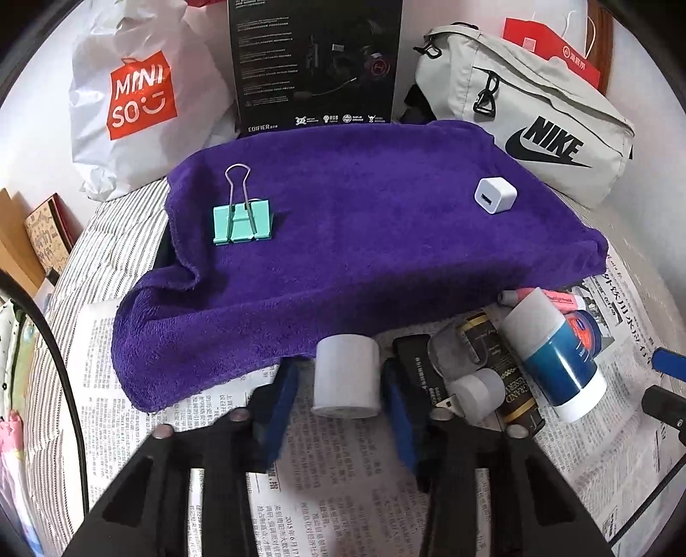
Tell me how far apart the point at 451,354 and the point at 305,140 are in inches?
8.96

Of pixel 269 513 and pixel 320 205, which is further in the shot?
pixel 320 205

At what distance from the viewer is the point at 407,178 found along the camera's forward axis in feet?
0.73

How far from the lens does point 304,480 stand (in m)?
0.10

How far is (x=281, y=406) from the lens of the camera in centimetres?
8.8

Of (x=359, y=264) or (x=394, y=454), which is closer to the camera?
(x=394, y=454)

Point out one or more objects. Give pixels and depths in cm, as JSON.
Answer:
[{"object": "white roll", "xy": [346, 377], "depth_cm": 10.0}]

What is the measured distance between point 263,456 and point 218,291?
0.354 feet

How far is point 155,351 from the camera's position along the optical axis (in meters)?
0.09

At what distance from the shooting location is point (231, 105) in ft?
0.84

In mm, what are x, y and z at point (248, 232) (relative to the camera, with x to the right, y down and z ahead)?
(-61, -43, 166)

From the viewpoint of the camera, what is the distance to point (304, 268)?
15.7 cm

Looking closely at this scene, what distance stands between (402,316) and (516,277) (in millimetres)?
77

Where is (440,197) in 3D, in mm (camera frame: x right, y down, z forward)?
(89, -88, 208)

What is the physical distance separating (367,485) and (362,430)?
0.03 metres

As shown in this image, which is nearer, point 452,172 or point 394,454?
point 394,454

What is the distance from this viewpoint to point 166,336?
9.4 cm

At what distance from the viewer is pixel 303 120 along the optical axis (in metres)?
0.29
